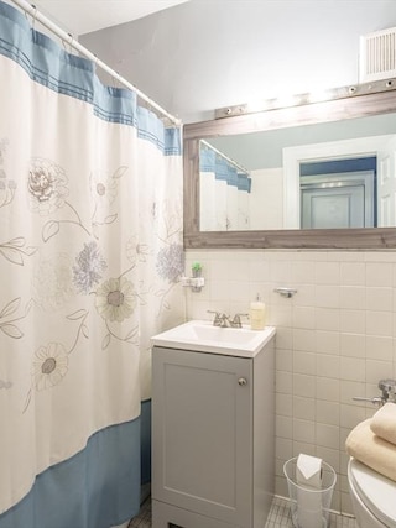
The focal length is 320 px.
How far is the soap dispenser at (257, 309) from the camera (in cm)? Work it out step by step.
Edges: (257, 294), (257, 330)
Physical span ≈ 17.6 cm
Span in pixels = 330 - 294 = 36 px
Distance from the camera = focal length * physical span / span in pixels = 320 * 17.6 / 36 = 156.4 cm
